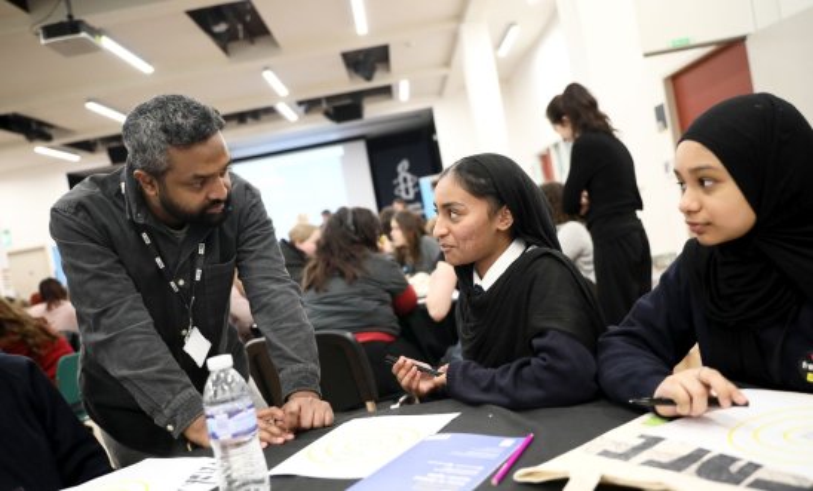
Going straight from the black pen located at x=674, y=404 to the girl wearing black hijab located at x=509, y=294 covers 0.43 meters.
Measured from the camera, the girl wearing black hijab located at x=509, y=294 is 1.68 meters away.
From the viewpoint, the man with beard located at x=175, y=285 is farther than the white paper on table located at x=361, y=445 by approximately 0.36 meters.
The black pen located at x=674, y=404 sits 1.32 meters from the camera.
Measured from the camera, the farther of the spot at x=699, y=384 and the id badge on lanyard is the id badge on lanyard.
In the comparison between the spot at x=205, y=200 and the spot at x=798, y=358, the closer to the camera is the spot at x=798, y=358.
